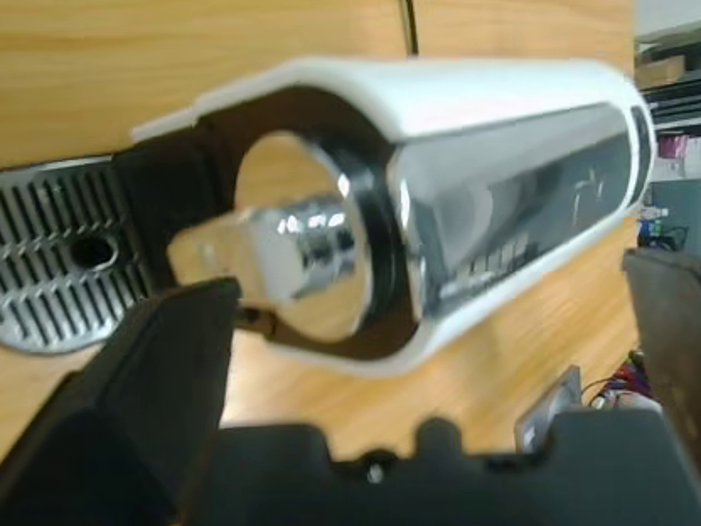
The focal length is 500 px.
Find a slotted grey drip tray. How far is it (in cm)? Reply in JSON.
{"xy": [49, 272], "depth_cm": 22.7}
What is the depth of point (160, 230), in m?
0.243
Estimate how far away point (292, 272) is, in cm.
14.3
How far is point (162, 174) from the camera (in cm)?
21.7
